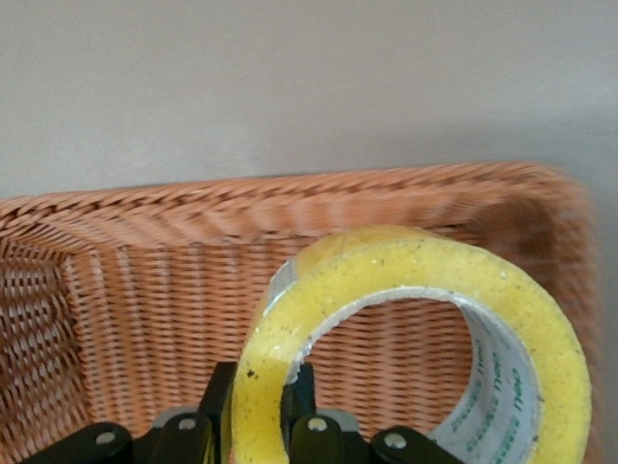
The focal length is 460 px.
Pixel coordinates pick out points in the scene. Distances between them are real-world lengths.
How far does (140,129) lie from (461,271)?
0.757 feet

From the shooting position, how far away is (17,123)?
0.972 feet

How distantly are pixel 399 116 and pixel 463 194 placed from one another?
0.076 metres

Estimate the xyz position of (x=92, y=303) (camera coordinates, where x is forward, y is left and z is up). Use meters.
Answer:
(0.304, 0.147, -0.049)

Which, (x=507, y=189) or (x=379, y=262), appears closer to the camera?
(x=379, y=262)

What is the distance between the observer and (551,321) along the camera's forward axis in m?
0.140

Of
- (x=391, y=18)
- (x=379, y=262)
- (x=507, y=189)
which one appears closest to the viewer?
(x=379, y=262)

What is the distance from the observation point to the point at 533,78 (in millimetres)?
272

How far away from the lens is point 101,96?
0.290 metres

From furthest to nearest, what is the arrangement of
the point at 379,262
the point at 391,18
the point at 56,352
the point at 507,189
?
the point at 56,352, the point at 391,18, the point at 507,189, the point at 379,262

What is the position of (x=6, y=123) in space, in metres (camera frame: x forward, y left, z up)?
(0.297, 0.203, 0.072)

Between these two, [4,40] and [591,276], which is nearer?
[591,276]

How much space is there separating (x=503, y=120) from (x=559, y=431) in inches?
7.45

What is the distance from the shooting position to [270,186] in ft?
0.757

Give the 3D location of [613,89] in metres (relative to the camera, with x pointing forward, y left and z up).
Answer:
(0.271, -0.177, 0.083)

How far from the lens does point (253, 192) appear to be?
23.3cm

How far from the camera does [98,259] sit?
30.0cm

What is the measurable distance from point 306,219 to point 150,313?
12.8 centimetres

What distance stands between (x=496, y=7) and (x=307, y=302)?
0.229 metres

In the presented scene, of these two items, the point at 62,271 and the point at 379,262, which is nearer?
the point at 379,262

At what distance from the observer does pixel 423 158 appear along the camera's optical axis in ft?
0.925

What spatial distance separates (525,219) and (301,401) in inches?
6.58

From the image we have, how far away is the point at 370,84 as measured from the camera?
10.95 inches
